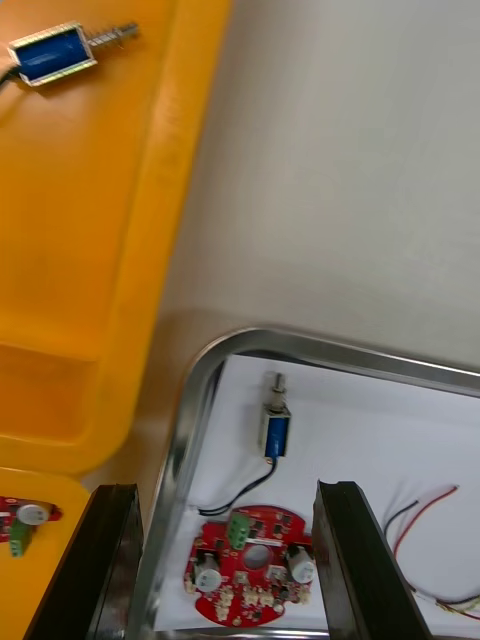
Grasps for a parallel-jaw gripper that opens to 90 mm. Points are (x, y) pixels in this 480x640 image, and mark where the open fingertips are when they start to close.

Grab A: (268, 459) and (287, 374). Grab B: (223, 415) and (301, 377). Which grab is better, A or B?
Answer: A

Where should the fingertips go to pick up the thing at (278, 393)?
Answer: [[242, 414], [303, 417]]

